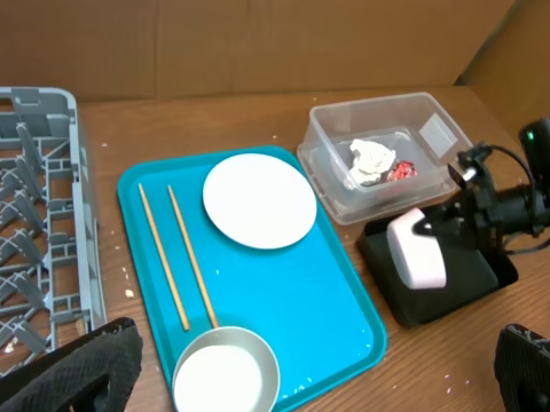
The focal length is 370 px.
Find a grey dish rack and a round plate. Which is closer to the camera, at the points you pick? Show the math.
Grey dish rack: at (26, 280), depth ≈ 37.8 cm
Round plate: at (258, 193), depth ≈ 62.8 cm
Compare the depths: 37.8 < 62.8
Answer: grey dish rack
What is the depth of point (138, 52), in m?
0.59
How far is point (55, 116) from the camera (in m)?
0.52
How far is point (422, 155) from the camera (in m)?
0.83
